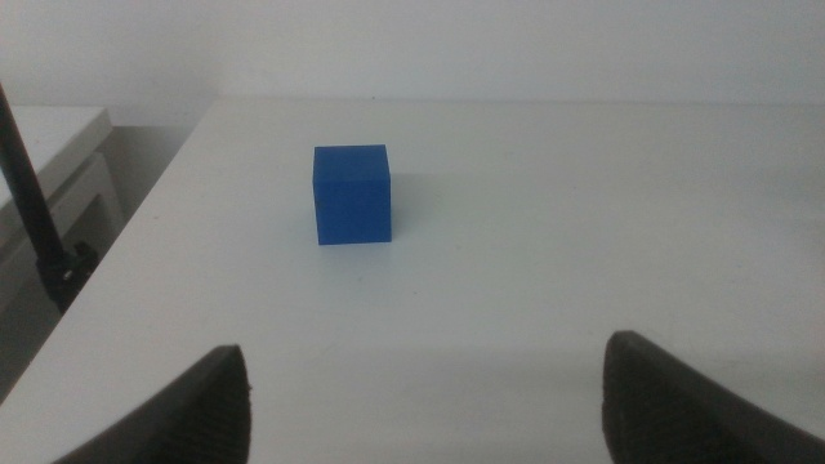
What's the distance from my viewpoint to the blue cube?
37.9 centimetres
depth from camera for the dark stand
43.8 centimetres
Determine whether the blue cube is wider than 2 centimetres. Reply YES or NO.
YES
